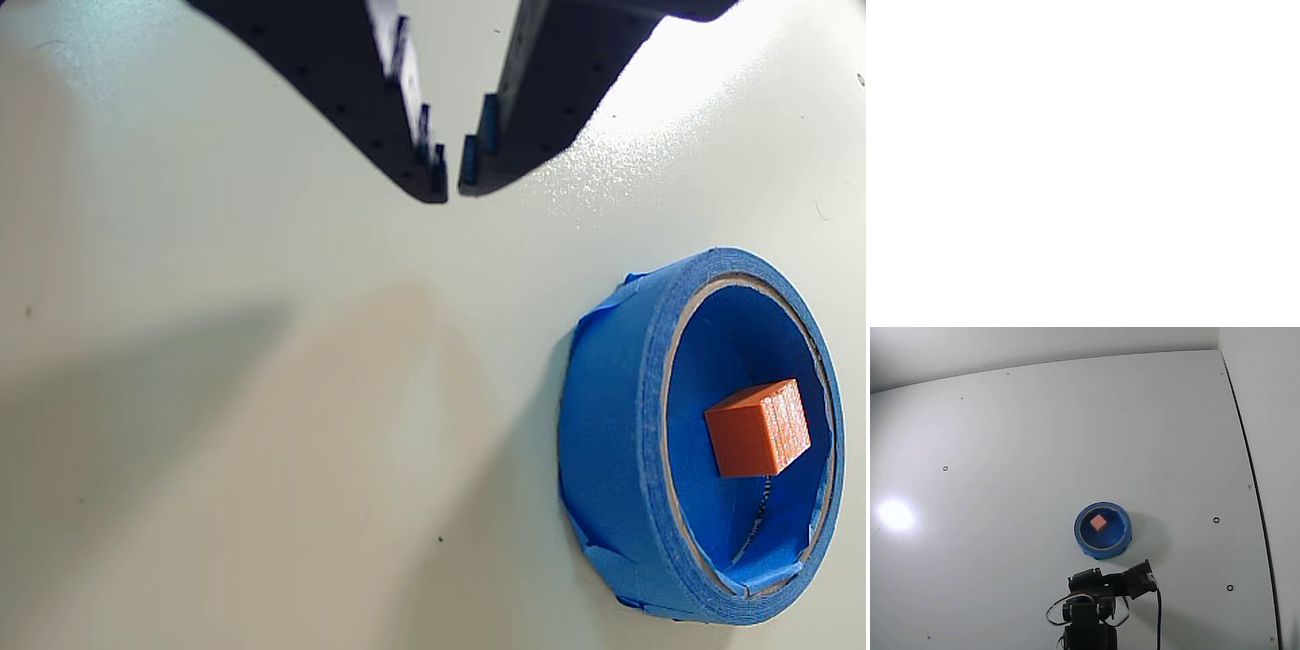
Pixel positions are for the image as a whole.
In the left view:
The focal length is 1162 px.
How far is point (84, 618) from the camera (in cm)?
12.3
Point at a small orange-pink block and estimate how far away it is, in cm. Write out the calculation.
Position in the image: (757, 429)
Edge pixels: (712, 443), (806, 421)
Apparent size = √((806 − 712)² + (443 − 421)²) = 97 px
Physical size ≈ 1.5 cm
Depth = focal length × physical size ÷ apparent size = 1162 × 1.5 ÷ 97 = 18.0 cm
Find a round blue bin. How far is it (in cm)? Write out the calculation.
Position in the image: (617, 421)
Edge pixels: (701, 253), (701, 622)
Apparent size = 622 − 253 = 369 px
Physical size ≈ 5.5 cm
Depth = focal length × physical size ÷ apparent size = 1162 × 5.5 ÷ 369 = 17.3 cm
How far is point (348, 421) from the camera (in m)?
0.146
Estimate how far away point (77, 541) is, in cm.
12.3
